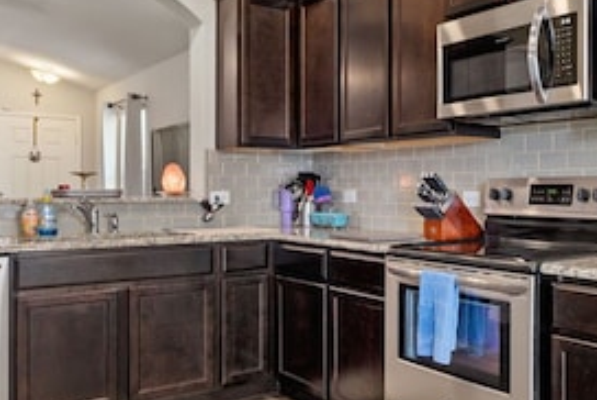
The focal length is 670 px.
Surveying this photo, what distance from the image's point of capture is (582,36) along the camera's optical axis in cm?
225

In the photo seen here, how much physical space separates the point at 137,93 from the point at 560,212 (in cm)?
655

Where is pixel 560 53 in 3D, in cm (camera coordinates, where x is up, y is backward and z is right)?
(53, -233, 96)

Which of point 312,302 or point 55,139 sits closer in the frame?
point 312,302

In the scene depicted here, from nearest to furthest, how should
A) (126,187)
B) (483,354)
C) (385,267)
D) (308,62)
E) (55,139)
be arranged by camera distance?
(483,354), (385,267), (308,62), (126,187), (55,139)

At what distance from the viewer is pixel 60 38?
7673 millimetres

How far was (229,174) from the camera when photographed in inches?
174

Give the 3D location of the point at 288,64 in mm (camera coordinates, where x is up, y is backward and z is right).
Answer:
(859, -4275, -46)

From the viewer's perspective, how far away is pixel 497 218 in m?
3.09

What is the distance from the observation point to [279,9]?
4253 millimetres

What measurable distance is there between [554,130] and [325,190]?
6.14ft

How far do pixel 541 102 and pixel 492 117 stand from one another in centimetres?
42

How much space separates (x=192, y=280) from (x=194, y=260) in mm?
103

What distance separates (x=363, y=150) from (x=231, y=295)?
1.18 m

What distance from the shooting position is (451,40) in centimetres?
282

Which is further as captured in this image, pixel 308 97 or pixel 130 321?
pixel 308 97

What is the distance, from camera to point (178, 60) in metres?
7.13

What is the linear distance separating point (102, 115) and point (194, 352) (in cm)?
658

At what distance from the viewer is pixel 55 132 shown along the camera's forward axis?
9952mm

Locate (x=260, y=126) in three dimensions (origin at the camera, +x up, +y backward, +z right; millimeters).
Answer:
(457, -4193, -216)

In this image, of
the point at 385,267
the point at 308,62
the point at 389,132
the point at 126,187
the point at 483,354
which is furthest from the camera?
the point at 126,187

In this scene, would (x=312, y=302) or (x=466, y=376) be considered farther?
(x=312, y=302)

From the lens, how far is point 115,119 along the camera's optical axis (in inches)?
355
